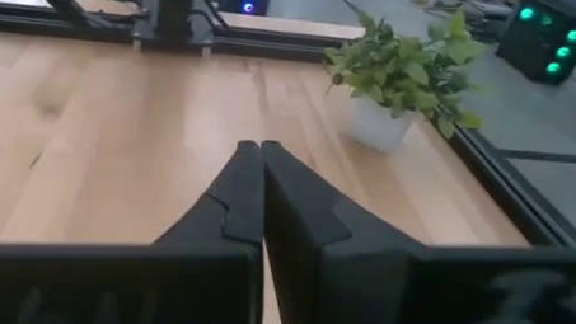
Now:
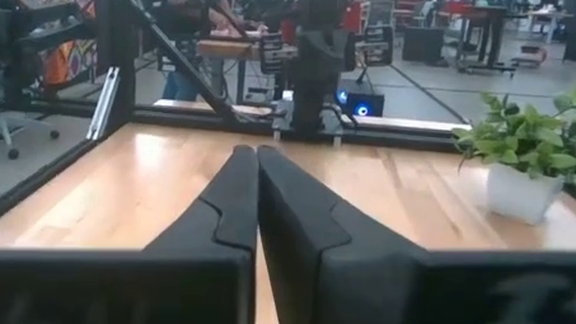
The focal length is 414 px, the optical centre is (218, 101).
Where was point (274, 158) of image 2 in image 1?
on the gripper
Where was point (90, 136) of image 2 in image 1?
out of view
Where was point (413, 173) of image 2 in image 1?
[282, 92]
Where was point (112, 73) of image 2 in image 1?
out of view
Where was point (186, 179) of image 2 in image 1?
[14, 115]
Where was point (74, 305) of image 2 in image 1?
on the gripper
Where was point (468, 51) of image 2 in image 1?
out of view
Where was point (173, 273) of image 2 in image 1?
on the gripper
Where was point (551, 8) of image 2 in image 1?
out of view
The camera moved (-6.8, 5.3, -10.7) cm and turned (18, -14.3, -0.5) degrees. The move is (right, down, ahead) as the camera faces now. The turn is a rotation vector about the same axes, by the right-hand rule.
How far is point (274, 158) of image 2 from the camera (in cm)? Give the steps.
Match in image 1: it moves with the camera, so can't triangulate
Depth by eye ≈ 9.8 cm
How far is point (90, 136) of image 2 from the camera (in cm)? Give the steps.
Match in image 1: out of view, so can't triangulate
Depth by eye ≈ 72.4 cm
